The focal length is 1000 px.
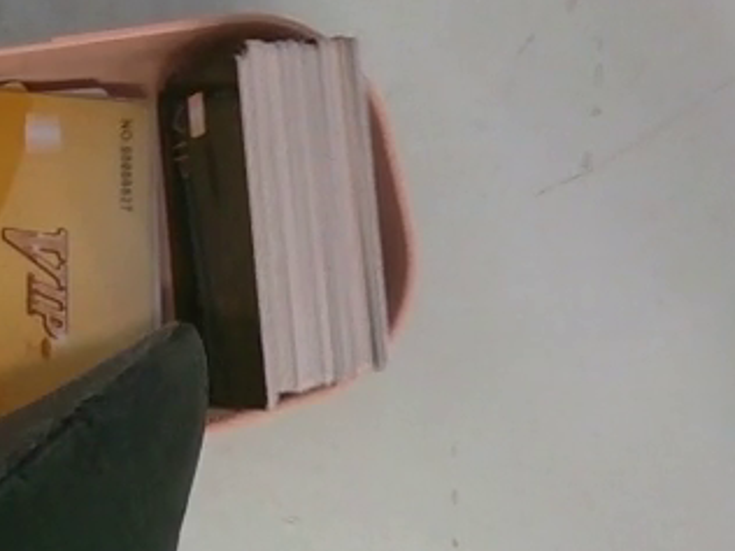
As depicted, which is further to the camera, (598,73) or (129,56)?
(598,73)

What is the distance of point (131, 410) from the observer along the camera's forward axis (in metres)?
0.122

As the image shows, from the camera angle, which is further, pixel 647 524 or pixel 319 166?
pixel 647 524

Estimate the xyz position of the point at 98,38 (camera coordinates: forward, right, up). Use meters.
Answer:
(0.241, -0.062, 0.056)

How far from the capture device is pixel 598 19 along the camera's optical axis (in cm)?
36.5

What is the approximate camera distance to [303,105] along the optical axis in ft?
0.811

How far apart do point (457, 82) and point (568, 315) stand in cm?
9.2

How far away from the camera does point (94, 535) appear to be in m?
0.111

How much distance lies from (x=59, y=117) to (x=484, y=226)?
0.143 m

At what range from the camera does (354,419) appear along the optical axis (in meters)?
0.317

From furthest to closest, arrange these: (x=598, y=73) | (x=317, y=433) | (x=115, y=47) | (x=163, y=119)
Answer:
(x=598, y=73) → (x=317, y=433) → (x=163, y=119) → (x=115, y=47)

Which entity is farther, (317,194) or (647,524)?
(647,524)

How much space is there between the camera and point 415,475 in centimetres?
32.6

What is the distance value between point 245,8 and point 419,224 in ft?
0.286

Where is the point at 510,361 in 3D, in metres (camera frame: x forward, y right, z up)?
(0.344, 0.050, -0.029)

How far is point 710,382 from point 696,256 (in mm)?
50

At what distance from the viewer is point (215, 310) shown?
0.865ft

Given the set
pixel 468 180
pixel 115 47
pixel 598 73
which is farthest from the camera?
pixel 598 73

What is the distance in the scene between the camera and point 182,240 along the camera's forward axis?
27.9cm

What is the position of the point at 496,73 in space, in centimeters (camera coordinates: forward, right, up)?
(34.3, 4.6, 7.1)

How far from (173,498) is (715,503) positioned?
30.3 cm

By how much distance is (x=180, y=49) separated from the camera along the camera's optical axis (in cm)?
26.1

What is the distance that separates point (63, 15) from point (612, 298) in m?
0.209
